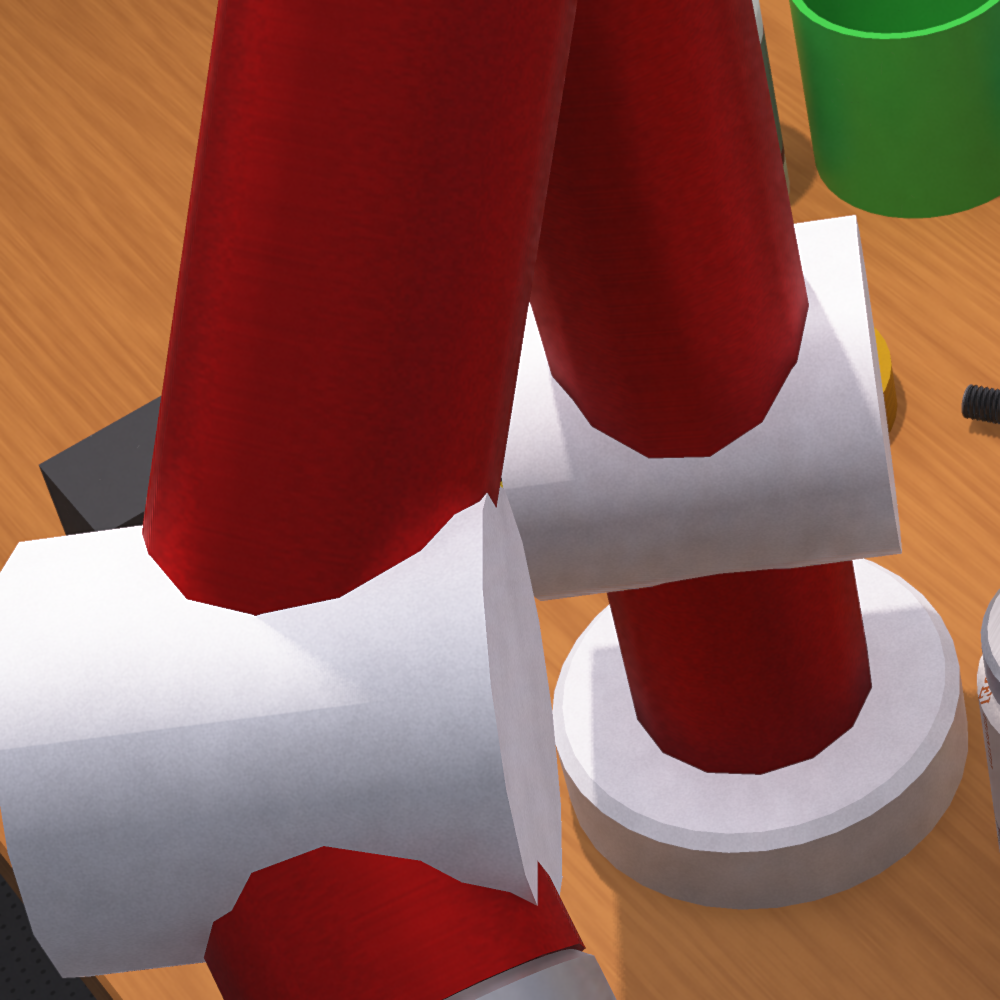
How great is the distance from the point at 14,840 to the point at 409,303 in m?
0.136

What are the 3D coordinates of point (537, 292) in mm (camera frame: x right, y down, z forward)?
(10, -54, 924)

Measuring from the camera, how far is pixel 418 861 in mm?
724

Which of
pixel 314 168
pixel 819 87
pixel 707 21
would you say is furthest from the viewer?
pixel 819 87

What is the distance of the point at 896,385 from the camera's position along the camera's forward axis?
121.9 cm

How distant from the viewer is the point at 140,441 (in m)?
1.197

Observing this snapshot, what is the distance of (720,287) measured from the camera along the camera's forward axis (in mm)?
904

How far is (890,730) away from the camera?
106.4cm

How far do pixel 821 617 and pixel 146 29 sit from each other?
1.735 ft

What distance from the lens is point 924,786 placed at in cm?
106.0

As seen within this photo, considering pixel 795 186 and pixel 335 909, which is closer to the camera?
pixel 335 909

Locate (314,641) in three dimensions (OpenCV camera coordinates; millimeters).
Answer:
(-38, 29, 721)

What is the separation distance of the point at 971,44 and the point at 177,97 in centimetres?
34.3

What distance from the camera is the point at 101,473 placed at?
119.0 cm

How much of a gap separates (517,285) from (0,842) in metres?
0.468

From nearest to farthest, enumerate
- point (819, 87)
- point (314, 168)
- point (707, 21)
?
point (314, 168) → point (707, 21) → point (819, 87)

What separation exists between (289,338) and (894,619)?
41.8 centimetres

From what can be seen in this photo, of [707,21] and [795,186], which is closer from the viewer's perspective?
[707,21]

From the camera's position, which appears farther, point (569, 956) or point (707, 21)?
point (707, 21)

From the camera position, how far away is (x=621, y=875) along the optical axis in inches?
42.89

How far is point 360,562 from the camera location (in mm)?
725

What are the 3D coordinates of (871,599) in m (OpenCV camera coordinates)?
(0.115, 0.031, 1.103)

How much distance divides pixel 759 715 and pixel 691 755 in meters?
0.031
